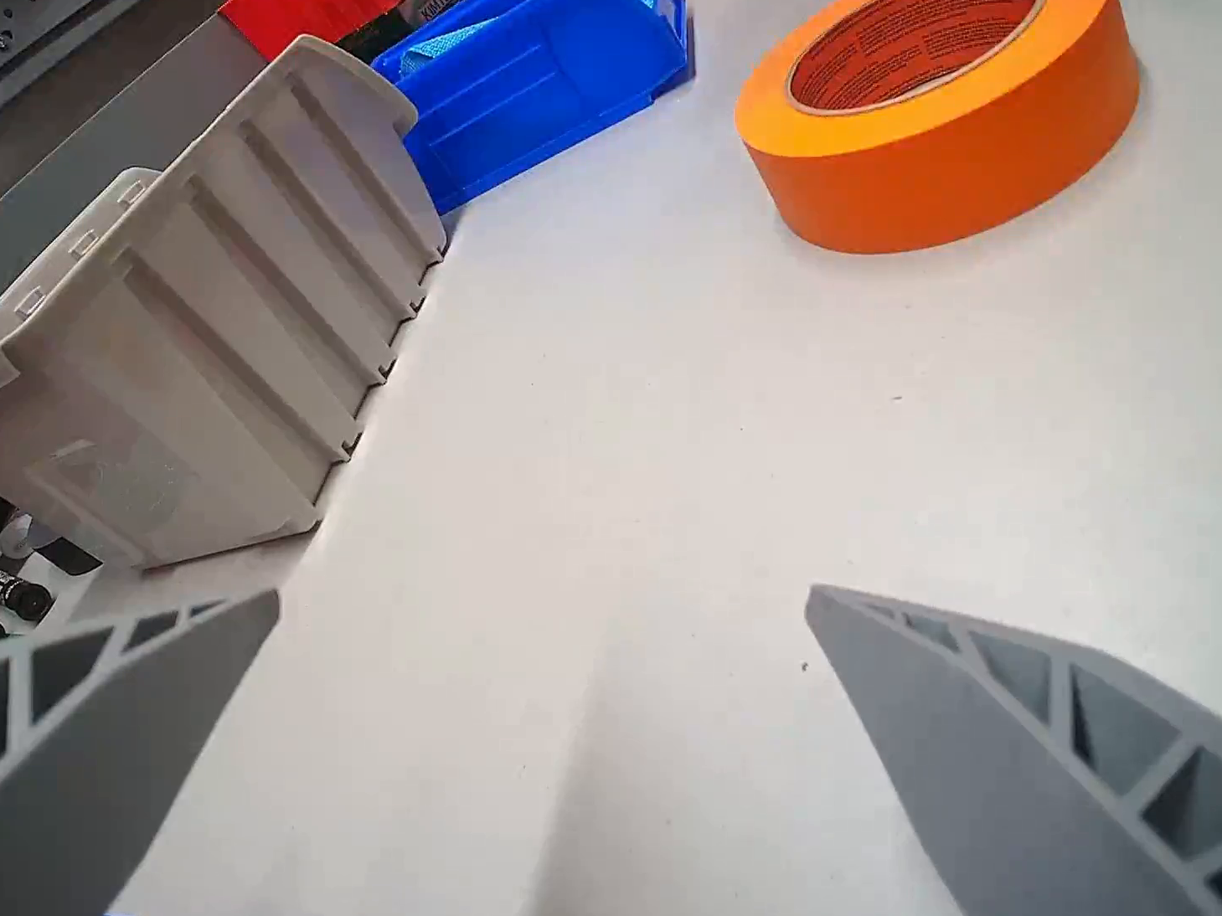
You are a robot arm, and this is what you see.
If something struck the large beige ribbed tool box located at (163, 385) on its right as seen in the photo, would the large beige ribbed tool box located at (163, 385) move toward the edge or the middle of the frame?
the edge
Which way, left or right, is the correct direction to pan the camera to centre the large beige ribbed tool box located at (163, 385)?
left
